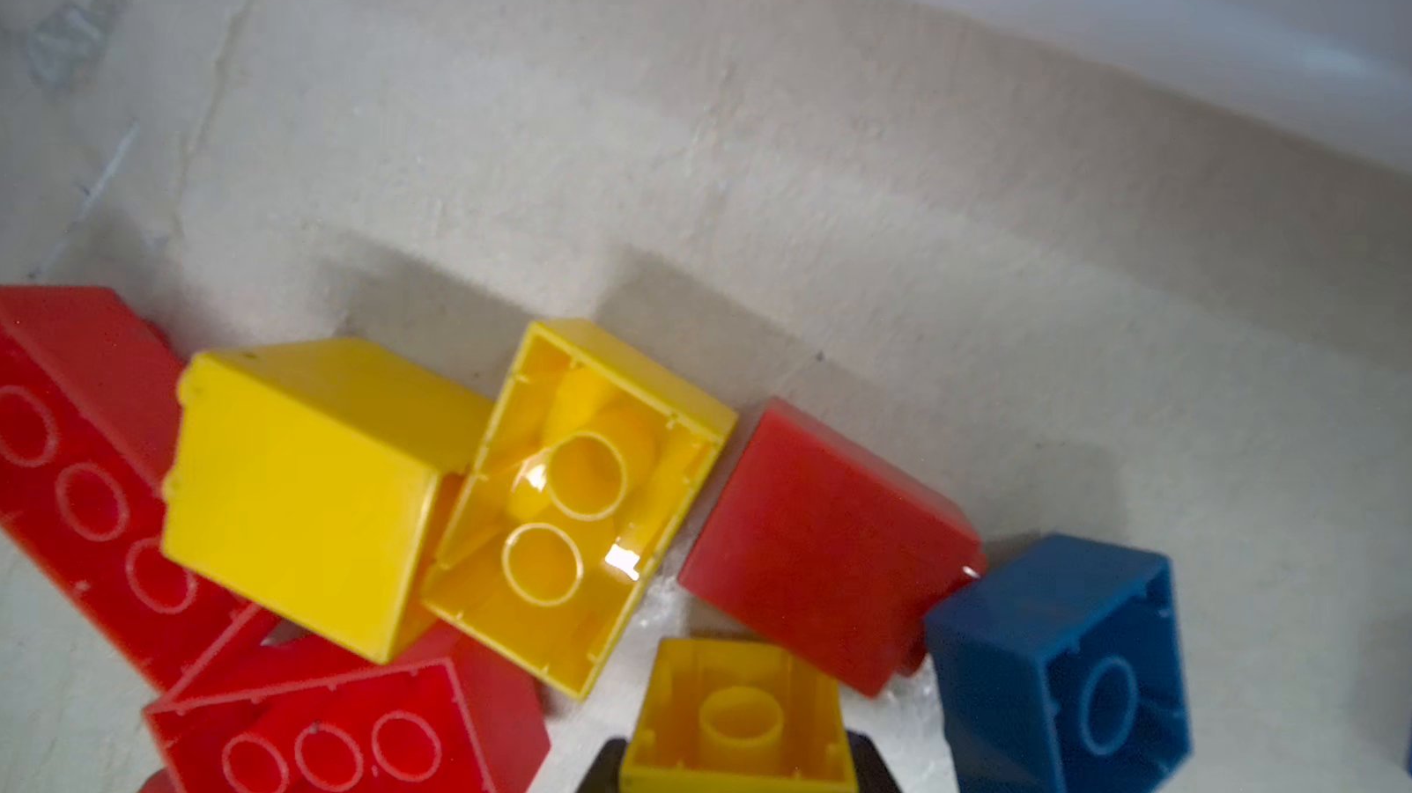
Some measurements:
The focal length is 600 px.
Considering only the image's vertical axis, to reach the blue brick at (1054, 648), which way does the yellow lego at (326, 445) need to move?
(1) down
(2) up
Answer:
(1)
Left or right: which way does the red lego at (831, 548) travel to reach the blue brick at (1054, 648) in this shot?
(1) left
(2) right
Answer:
(2)
The blue brick at (1054, 648) is where the yellow lego at (326, 445) has to end up. Which way does it move, left or right?
(1) right
(2) left
Answer:
(1)
Is the width of the yellow lego at (326, 445) under 10 centimetres?
(1) Yes
(2) No
Answer:
(1)
